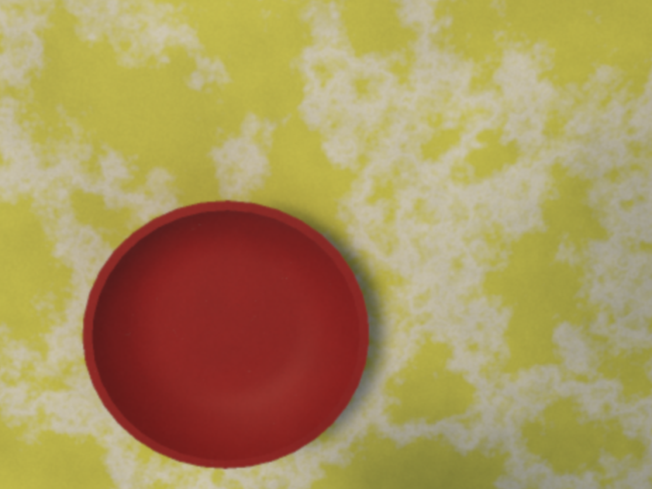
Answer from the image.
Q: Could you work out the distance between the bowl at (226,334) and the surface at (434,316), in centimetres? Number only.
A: 6.9
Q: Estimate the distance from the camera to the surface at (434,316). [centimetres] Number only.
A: 29.1
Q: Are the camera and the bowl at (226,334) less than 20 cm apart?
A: no
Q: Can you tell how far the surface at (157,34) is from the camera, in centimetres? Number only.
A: 25.7
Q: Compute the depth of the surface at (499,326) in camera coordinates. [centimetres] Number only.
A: 29.4
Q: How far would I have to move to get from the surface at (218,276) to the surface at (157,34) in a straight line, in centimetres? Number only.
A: 7.8
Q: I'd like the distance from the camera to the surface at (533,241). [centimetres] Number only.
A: 28.7
